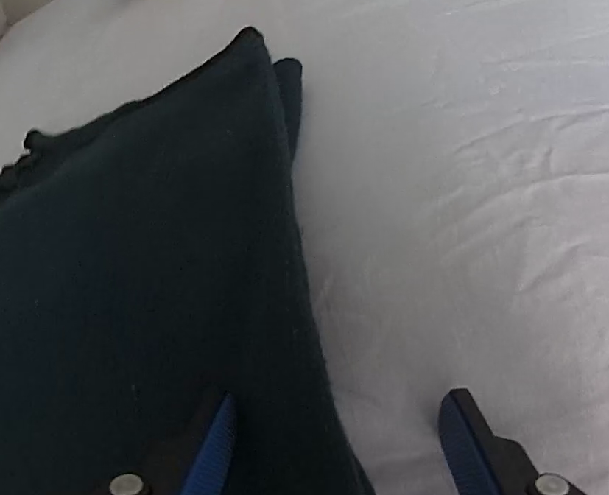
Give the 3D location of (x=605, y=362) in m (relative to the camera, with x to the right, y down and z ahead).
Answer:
(0.083, 0.031, 0.102)

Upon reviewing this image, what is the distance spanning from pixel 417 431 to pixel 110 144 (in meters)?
0.212

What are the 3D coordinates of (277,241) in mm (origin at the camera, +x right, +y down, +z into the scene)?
(-9, -2, 153)

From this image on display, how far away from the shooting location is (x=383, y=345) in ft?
0.424

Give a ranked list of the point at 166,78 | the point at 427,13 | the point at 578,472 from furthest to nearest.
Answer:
the point at 166,78, the point at 427,13, the point at 578,472

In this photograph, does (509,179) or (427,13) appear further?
(427,13)

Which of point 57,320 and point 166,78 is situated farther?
point 166,78

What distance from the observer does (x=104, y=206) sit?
0.199m

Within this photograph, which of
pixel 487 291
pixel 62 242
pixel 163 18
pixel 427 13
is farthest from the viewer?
pixel 163 18

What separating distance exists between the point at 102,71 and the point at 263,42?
0.230 meters

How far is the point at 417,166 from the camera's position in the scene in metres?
0.171

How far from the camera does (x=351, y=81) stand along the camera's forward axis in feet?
0.734

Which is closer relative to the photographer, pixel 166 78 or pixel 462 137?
pixel 462 137

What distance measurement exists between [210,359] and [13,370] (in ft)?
0.366

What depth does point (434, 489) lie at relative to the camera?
101 millimetres

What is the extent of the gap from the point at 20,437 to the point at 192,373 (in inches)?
3.72

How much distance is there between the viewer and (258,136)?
18.6 centimetres

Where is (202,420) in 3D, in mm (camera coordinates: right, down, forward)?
(-25, 42, 103)

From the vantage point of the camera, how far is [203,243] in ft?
0.540

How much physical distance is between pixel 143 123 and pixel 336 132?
0.353 ft

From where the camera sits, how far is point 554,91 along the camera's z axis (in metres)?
0.175

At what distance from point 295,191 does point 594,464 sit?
5.68 inches

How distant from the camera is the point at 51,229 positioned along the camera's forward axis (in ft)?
0.693
